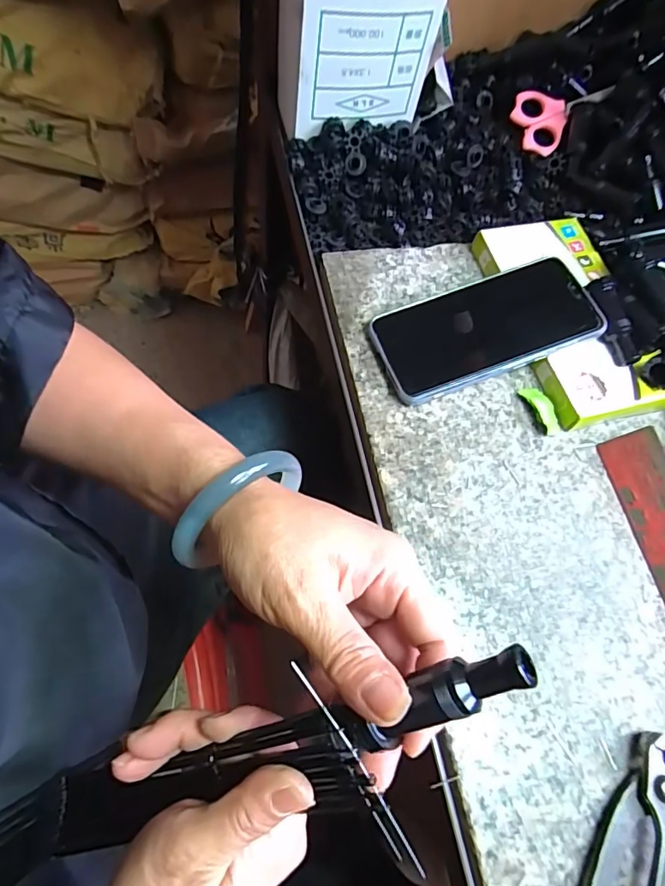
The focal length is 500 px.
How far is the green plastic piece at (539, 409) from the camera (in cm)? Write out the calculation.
Edge pixels: (526, 388), (556, 434)
Physical size across the view ≈ 4.0 cm
Size in pixels = sqrt((556 - 526)^2 + (434 - 388)^2) = 55 px
Distance from the camera = focal length * physical size / size in pixels = 500 * 4.0 / 55 = 36.4 cm
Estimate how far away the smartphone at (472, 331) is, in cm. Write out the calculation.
Edge pixels: (382, 366), (586, 291)
Physical size across the view ≈ 15.9 cm
Size in pixels = sqrt((586 - 382)^2 + (366 - 291)^2) = 217 px
Distance from the camera = focal length * physical size / size in pixels = 500 * 15.9 / 217 = 36.6 cm
